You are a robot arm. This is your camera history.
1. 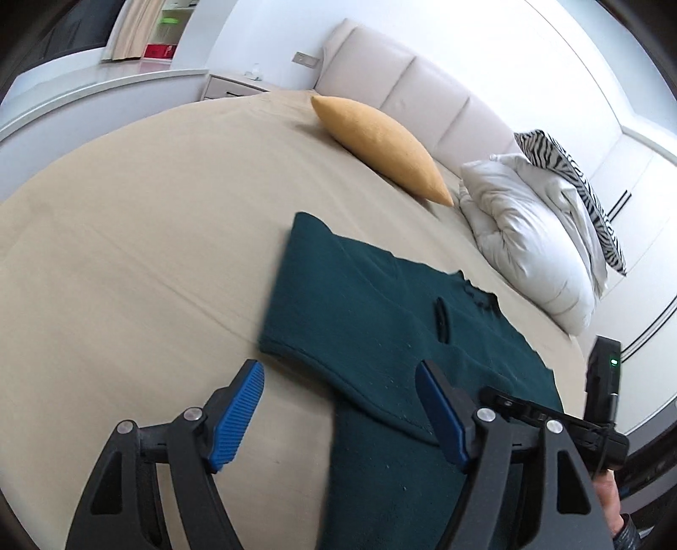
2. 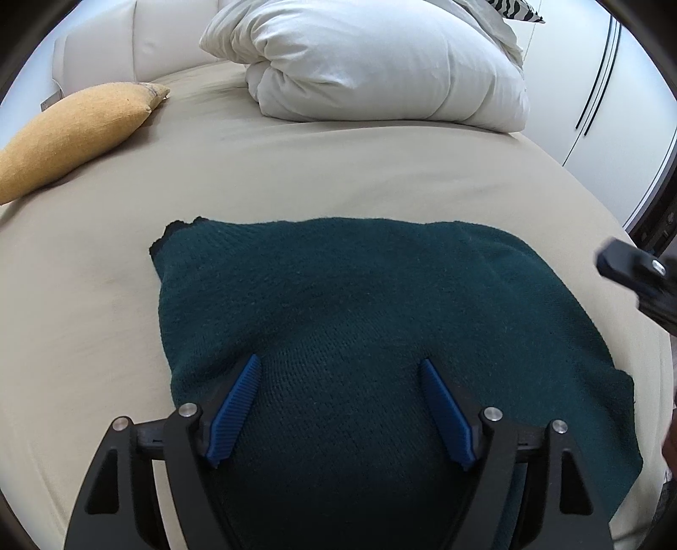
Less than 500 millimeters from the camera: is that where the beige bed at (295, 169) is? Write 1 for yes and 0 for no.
1

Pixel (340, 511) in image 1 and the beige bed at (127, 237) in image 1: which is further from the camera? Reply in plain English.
Of pixel (340, 511) in image 1 and the beige bed at (127, 237) in image 1, the more distant from the viewpoint is the beige bed at (127, 237) in image 1.

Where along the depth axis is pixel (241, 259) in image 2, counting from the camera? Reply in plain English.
Seen from the camera, pixel (241, 259) in image 2 lies at a depth of 130 millimeters.

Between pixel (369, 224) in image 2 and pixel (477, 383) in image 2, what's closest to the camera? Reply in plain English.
Of pixel (369, 224) in image 2 and pixel (477, 383) in image 2, the one in front from the camera's view is pixel (477, 383) in image 2.

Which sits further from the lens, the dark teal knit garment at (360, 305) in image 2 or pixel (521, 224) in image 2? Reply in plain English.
Looking at pixel (521, 224) in image 2 and the dark teal knit garment at (360, 305) in image 2, the one further back is pixel (521, 224) in image 2.

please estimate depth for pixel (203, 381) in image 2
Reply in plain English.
Pixel (203, 381) in image 2 has a depth from the camera of 97 millimeters.

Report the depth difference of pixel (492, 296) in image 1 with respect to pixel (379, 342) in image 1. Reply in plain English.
The extra depth of pixel (492, 296) in image 1 over pixel (379, 342) in image 1 is 216 millimeters.

